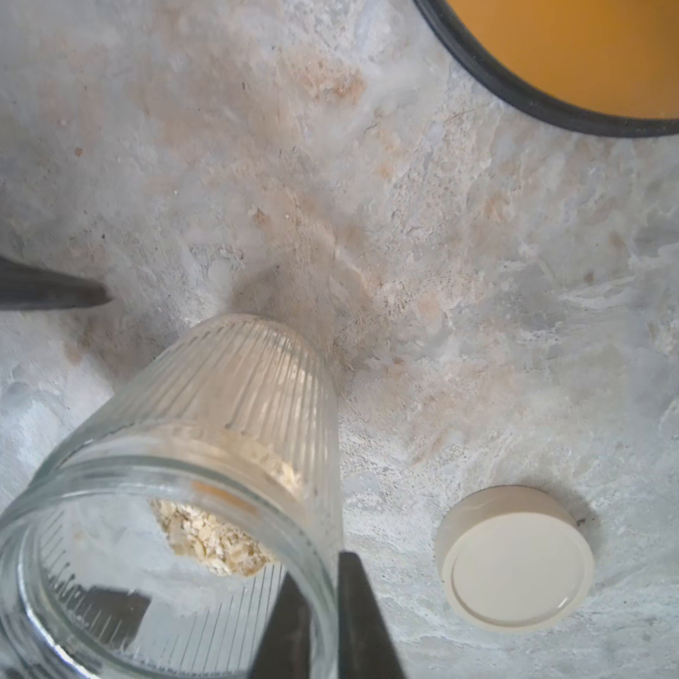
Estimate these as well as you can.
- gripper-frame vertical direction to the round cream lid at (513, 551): Down.
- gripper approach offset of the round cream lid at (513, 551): 0.085 m.
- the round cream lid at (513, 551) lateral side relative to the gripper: Right.
